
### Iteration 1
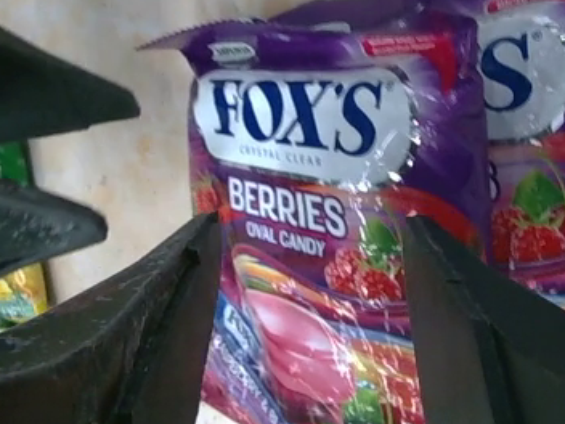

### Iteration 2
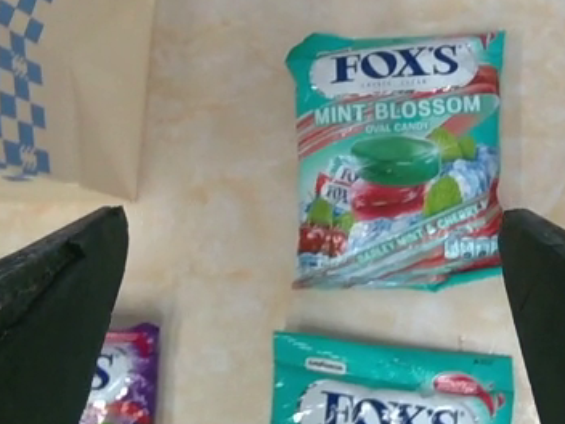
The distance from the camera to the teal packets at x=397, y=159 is 36.0 centimeters.
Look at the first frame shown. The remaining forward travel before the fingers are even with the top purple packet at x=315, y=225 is 1.5 centimeters.
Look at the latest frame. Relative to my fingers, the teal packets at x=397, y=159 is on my right.
